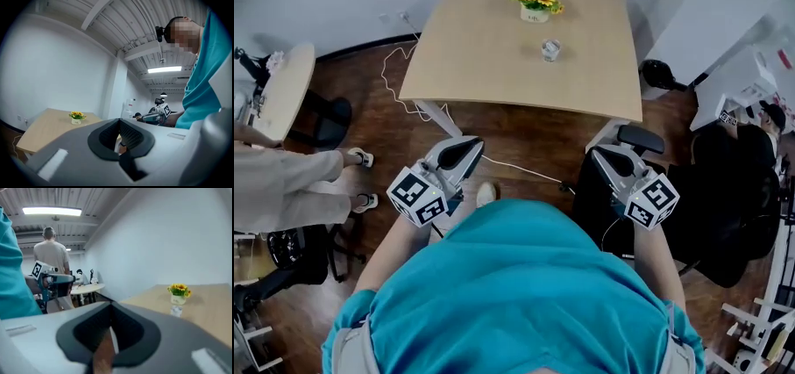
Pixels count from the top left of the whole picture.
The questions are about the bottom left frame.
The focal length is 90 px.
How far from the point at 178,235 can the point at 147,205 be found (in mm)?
751

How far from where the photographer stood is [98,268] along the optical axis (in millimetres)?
3471

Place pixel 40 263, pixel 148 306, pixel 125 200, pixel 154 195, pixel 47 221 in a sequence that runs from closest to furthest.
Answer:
pixel 40 263 < pixel 148 306 < pixel 154 195 < pixel 125 200 < pixel 47 221

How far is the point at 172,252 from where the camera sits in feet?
3.435

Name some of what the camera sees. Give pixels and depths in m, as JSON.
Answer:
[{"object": "cup", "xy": [176, 311], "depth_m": 0.445}, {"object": "flower pot", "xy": [178, 292], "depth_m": 0.616}]

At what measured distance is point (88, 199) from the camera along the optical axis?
1.490 metres

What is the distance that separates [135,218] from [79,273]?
2720 millimetres

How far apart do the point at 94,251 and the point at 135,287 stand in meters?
2.583

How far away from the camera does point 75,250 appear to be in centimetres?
469.3

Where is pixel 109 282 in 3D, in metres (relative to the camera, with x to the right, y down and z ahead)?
(-0.206, 0.041, 2.862)

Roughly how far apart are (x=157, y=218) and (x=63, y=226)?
3.339 meters

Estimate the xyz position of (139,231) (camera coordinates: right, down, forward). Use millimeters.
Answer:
(455, -907, 1407)

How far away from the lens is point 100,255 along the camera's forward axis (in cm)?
303.0

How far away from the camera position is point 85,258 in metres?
4.787

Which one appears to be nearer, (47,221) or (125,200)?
(125,200)

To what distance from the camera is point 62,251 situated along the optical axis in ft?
3.458

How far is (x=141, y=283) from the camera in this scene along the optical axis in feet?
5.631

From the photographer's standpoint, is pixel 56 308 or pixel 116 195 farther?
pixel 116 195
